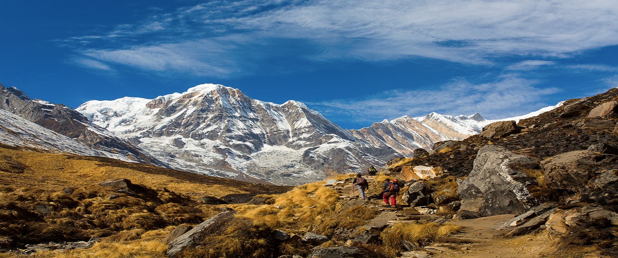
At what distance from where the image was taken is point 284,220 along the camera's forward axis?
51.5 ft

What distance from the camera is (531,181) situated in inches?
457

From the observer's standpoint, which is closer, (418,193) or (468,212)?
(468,212)

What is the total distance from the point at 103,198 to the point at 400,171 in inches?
695

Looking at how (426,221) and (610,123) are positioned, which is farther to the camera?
(610,123)

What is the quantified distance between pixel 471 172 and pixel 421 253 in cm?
615

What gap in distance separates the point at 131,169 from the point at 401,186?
107 feet

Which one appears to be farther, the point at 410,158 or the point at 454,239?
the point at 410,158

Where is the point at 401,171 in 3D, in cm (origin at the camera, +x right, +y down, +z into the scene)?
(596, 276, 2266)

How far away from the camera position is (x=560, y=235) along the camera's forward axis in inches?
311

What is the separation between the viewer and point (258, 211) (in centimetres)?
1808

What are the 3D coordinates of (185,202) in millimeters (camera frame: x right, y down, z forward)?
(-8082, 4819, 22922)

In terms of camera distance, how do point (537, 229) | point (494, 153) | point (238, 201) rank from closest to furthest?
point (537, 229), point (494, 153), point (238, 201)

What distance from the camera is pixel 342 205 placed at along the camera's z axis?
659 inches

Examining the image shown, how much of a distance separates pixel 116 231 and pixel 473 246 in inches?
572

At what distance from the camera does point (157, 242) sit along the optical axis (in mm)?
12023

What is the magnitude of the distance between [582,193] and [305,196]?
13.3 metres

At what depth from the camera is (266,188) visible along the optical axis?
4194 cm

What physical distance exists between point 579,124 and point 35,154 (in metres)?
47.8

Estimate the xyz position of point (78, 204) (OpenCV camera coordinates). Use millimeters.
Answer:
(-11441, 3760, 17344)

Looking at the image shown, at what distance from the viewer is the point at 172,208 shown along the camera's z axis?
63.8ft

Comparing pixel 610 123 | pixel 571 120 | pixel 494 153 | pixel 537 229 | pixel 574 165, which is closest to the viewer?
pixel 537 229

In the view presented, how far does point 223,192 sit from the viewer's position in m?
32.2
